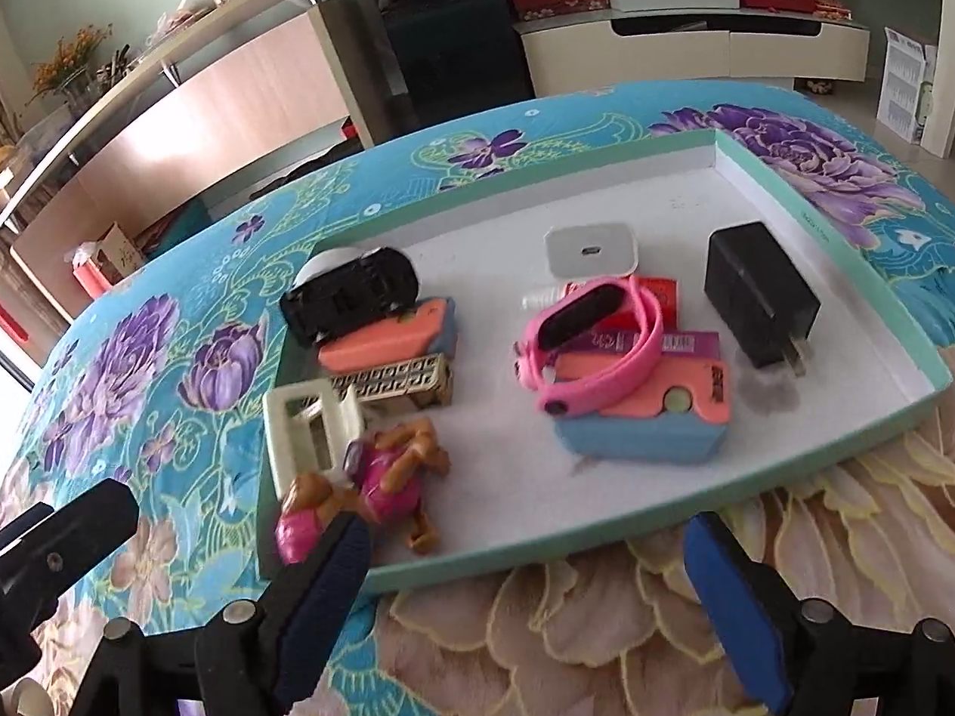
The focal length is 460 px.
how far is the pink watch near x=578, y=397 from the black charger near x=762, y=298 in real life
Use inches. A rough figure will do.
They're about 3 in apart.
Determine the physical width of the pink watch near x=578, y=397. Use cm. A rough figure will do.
Somewhere near 6 cm.
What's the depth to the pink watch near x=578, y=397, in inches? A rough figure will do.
6 in from the camera.
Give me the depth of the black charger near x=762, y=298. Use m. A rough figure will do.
Estimated at 0.16 m.
